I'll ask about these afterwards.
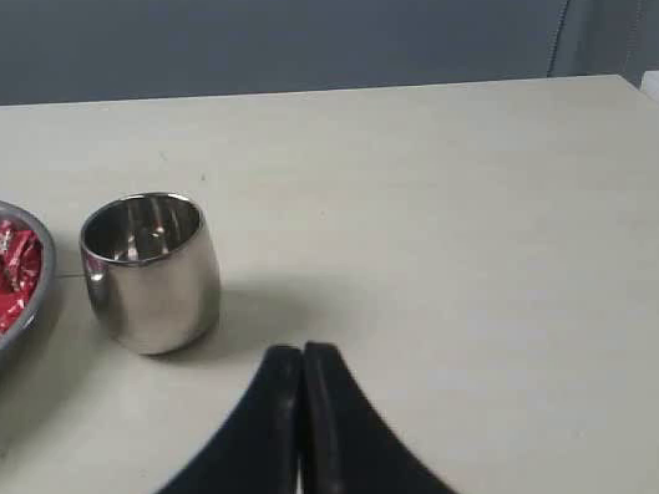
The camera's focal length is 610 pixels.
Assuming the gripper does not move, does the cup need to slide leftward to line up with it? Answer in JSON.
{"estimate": false}
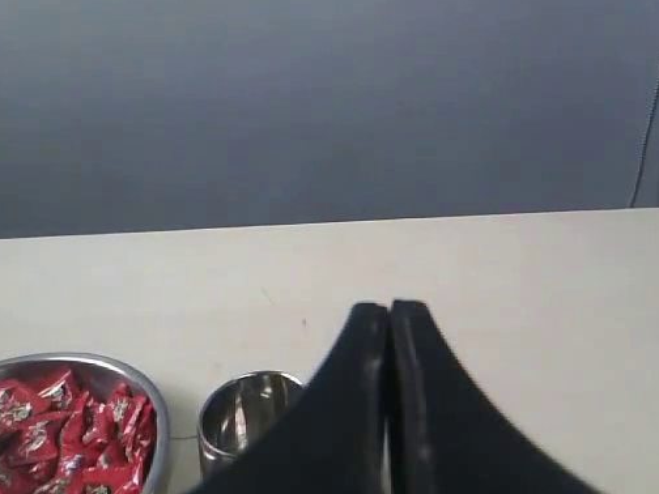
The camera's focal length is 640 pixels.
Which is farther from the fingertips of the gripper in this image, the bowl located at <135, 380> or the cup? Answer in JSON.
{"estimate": "bowl"}
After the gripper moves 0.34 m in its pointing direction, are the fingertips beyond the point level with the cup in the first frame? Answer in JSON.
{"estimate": true}
